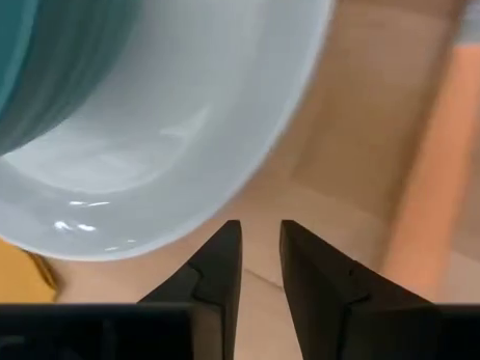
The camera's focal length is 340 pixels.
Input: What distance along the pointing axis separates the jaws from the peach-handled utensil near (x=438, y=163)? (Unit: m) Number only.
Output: 0.016
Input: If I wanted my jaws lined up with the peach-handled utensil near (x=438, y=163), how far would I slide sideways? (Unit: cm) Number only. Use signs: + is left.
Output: -6.2
